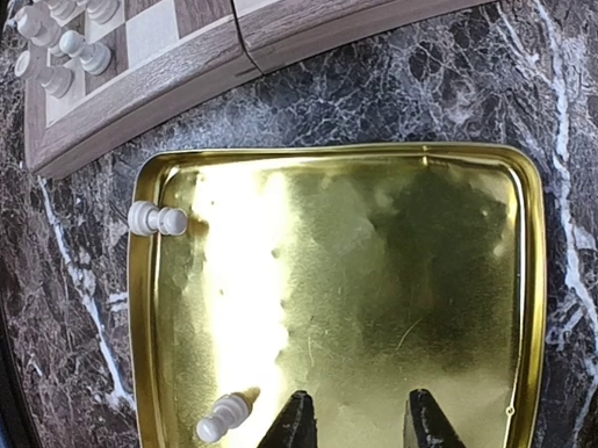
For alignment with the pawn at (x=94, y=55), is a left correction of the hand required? yep
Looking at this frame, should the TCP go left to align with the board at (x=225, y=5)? yep
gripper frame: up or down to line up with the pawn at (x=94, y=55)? up
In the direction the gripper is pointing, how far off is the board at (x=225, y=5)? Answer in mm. about 116 mm
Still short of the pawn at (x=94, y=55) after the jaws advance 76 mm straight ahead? yep
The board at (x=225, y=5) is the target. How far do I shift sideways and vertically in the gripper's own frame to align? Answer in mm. left 60 mm / up 101 mm
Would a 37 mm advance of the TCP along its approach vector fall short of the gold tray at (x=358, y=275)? yep
